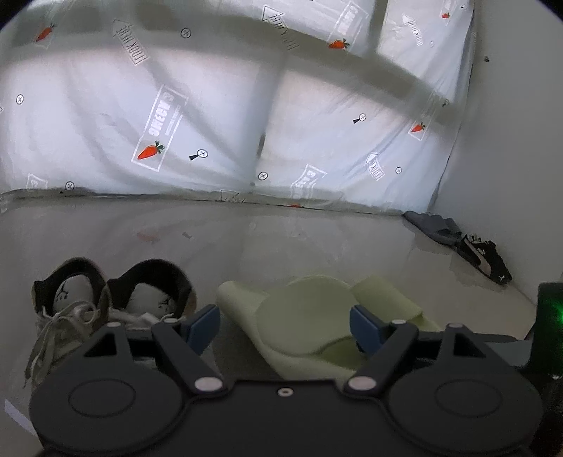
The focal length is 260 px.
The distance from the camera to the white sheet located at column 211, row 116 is 59.6 centimetres.
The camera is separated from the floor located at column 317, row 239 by 65.2 centimetres.
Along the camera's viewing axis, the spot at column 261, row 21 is 49.3 centimetres out.
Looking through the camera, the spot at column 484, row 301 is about 57.2 centimetres away.
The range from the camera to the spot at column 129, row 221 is 50.9 centimetres.
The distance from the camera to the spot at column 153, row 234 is 49.3 centimetres.
